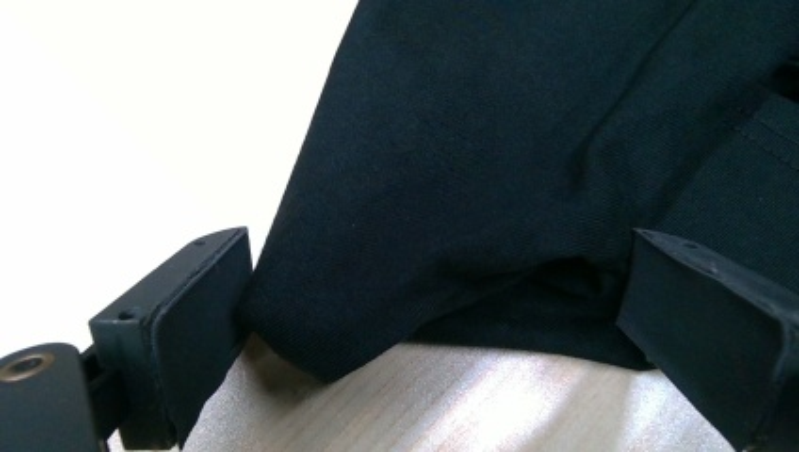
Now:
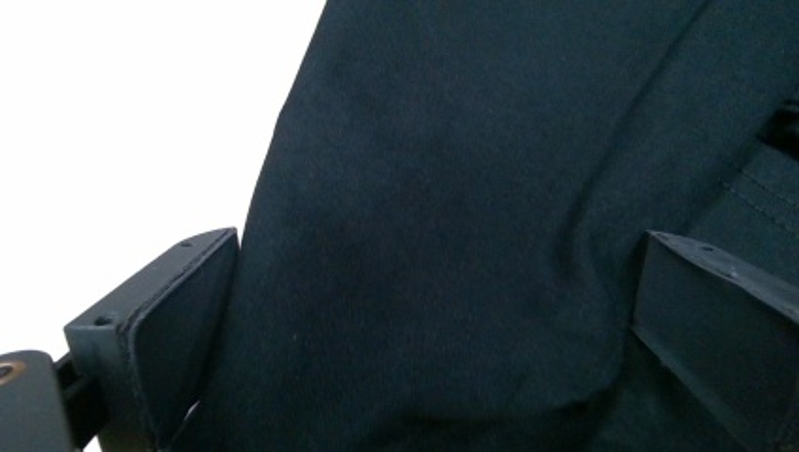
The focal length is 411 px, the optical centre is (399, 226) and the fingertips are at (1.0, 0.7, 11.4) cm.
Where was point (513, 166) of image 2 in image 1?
[541, 105]
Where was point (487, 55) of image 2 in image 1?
[519, 14]
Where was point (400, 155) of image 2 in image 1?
[441, 87]
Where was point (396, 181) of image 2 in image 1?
[437, 108]
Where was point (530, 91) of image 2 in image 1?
[558, 43]
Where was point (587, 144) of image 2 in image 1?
[607, 88]
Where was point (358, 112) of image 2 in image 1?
[404, 52]
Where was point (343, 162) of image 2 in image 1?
[392, 92]
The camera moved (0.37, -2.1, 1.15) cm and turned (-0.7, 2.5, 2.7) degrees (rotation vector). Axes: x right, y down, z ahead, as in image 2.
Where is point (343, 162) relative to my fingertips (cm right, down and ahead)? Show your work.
In image 1: (392, 92)
Lens distortion: small
With the camera's turn undone = (392, 92) rotated by (0.7, -2.5, -2.7) degrees = (368, 87)
Parallax in y = 87 - 162 = -75 px
Pixels from centre = 87 - 226 = -139 px
Depth = (focal length × move down - pixels from centre × move ahead) / parallax = (411 × (-2.1) - (-139) × 1.15) / (-75) = (-863.1 - (-159.85)) / (-75) = -703.25 / (-75) = 9.4 cm
Right of the camera = (x - centre x) × depth / focal length = (343 - 399) × 9.4 / 411 = -1.3 cm
Down from the camera = (y - centre y) × depth / focal length = (162 - 226) × 9.4 / 411 = -1.5 cm
From the fingertips = (right, down, depth) - fingertips = (-1.3, -1.5, 9.4) - (1.0, 0.7, 11.4) = (-2.3, -2.2, -2.0) cm
Is that point where the fingertips would close? no
